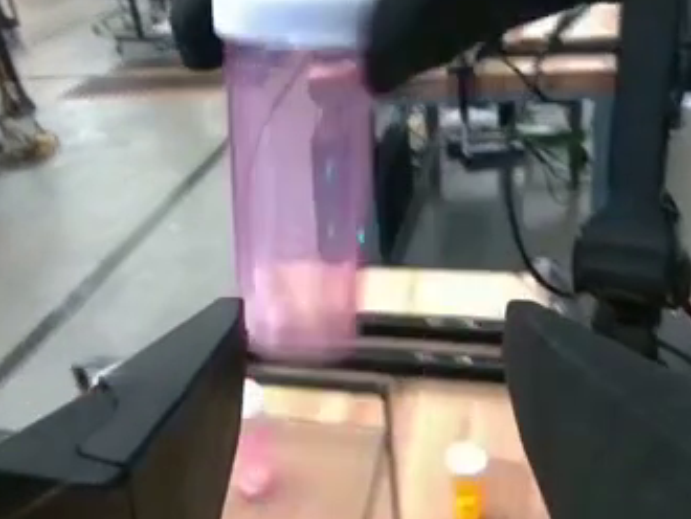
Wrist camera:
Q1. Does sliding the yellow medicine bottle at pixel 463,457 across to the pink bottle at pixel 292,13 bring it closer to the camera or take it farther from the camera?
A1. closer

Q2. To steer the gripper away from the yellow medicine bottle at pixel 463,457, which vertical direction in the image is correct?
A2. up

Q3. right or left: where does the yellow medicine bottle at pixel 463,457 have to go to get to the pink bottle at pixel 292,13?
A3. left

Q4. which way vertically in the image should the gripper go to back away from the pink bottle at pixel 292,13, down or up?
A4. down

